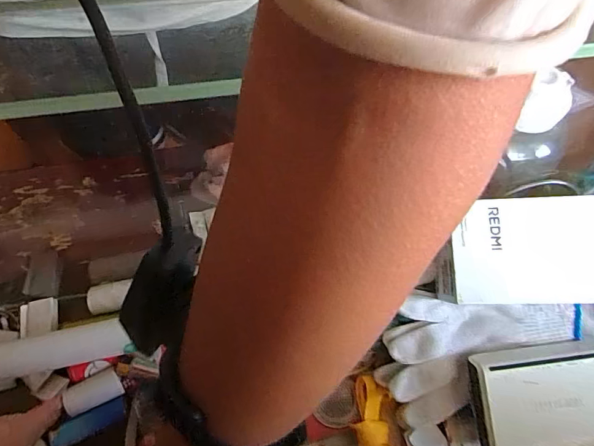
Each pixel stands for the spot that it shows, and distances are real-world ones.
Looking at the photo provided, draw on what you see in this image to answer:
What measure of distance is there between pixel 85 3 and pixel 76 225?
0.463 meters

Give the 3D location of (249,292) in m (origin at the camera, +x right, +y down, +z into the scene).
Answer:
(-0.018, 0.025, 0.141)

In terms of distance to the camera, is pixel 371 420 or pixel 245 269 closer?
pixel 245 269

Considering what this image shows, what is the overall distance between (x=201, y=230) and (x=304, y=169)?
1.423 ft

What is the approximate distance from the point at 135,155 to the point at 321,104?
1.794 feet

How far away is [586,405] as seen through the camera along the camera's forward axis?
36.6 centimetres

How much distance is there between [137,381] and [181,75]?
0.376m

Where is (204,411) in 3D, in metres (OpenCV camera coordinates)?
(-0.039, 0.078, 0.159)

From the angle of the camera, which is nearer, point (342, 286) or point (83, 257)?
point (342, 286)

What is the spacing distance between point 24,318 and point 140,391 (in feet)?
0.544

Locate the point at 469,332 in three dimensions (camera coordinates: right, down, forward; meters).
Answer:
(0.169, 0.108, 0.401)

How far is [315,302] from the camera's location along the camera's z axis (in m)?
0.111

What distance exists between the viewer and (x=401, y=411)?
15.42 inches

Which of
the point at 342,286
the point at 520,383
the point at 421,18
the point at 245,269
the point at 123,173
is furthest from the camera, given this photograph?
the point at 123,173

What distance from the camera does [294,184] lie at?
0.111 metres

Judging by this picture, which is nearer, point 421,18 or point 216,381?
point 421,18

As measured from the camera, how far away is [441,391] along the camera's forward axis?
0.390 m

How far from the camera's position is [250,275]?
140 millimetres

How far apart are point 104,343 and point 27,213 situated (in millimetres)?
242

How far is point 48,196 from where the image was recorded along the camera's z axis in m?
0.527

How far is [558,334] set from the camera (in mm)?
403

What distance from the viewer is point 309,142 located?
0.339 feet

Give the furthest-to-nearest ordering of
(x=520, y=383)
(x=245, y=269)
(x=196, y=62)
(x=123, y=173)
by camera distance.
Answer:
(x=123, y=173) > (x=196, y=62) > (x=520, y=383) > (x=245, y=269)
